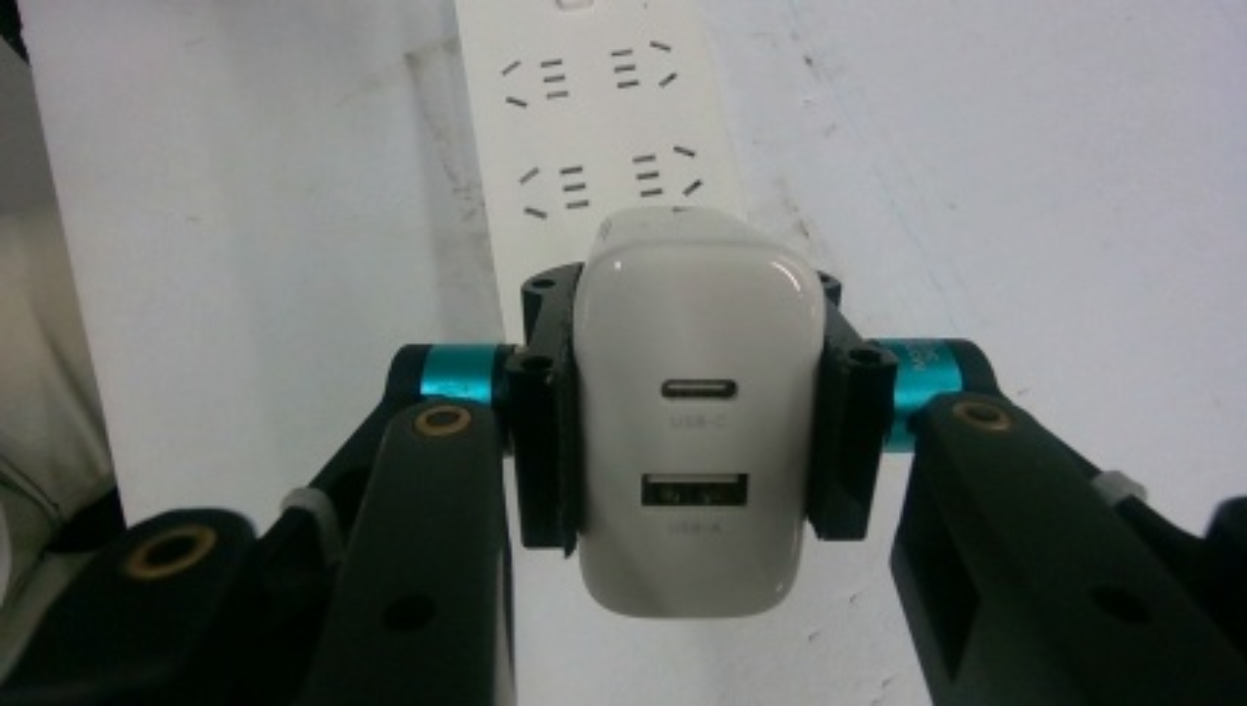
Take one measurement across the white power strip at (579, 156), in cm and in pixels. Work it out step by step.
Actual size ≈ 8.4 cm
Edge pixels: (483, 171), (725, 135)
Apparent size = sqrt((725 - 483)^2 + (171 - 135)^2) = 245 px
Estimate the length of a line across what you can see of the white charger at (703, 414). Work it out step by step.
Actual size ≈ 3.2 cm
Edge pixels: (583, 408), (809, 420)
Apparent size = sqrt((809 - 583)^2 + (420 - 408)^2) = 226 px
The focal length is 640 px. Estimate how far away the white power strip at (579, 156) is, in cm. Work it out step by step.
Depth = focal length * actual size / apparent size = 640 * 8.4 / 245 = 21.9 cm
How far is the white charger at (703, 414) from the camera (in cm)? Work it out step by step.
Depth = focal length * actual size / apparent size = 640 * 3.2 / 226 = 9.1 cm
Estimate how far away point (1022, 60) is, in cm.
26.7
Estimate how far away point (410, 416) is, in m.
0.07
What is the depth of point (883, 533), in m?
0.22
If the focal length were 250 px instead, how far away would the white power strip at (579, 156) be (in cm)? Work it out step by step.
Depth = focal length * actual size / apparent size = 250 * 8.4 / 245 = 8.6 cm
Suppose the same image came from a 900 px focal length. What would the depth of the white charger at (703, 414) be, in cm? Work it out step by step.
Depth = focal length * actual size / apparent size = 900 * 3.2 / 226 = 12.7 cm
